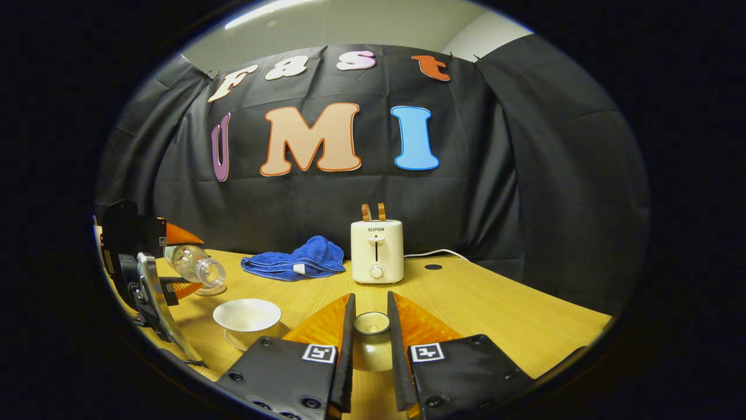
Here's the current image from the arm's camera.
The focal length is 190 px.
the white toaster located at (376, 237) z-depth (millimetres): 441
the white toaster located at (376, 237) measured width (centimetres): 13.1
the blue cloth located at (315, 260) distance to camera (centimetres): 54.3
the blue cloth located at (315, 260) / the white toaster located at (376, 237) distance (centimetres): 23.7
